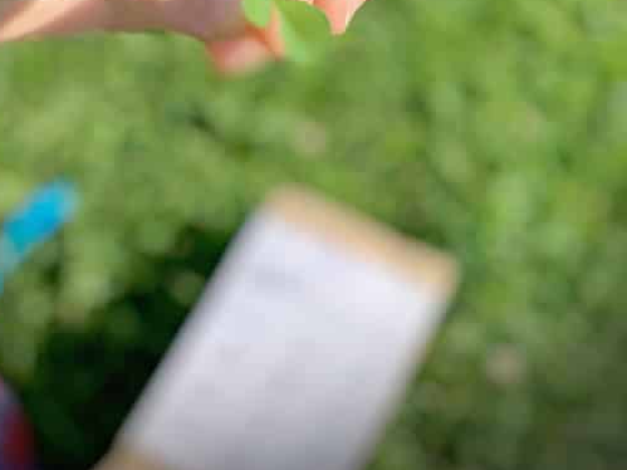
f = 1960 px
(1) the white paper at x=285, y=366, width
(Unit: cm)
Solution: 20 centimeters
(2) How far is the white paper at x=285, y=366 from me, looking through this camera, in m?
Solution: 1.29 meters
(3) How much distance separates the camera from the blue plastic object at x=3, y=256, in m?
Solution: 1.31 meters
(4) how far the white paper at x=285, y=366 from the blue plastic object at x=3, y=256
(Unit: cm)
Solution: 20 centimeters
